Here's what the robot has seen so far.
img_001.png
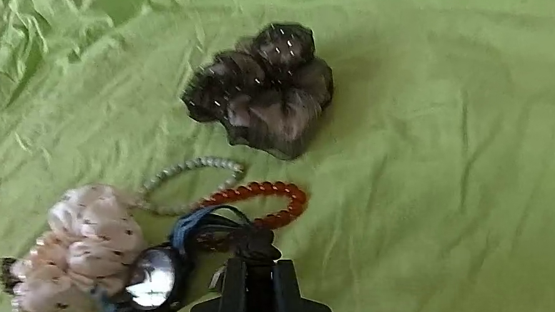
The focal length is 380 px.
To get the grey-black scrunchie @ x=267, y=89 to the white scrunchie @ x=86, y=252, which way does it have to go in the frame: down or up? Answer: down
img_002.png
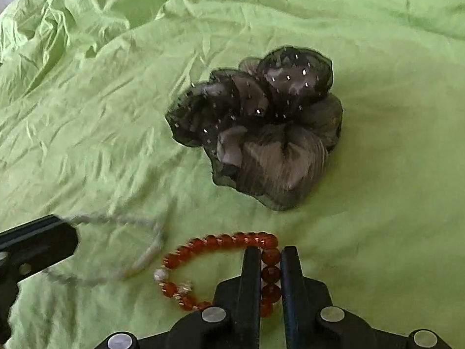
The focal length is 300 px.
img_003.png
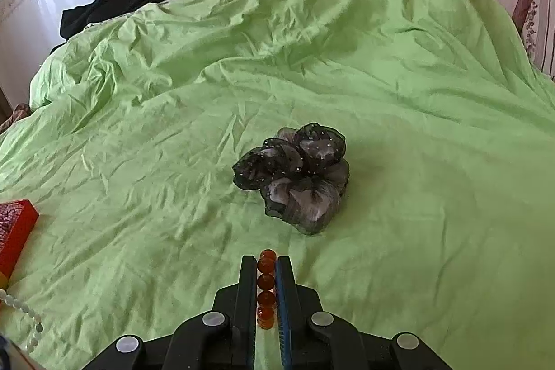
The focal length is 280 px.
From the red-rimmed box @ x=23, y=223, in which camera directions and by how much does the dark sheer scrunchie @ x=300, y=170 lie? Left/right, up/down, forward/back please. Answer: right 345 mm, up 58 mm and back 56 mm
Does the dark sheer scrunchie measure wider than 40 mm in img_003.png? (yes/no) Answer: yes
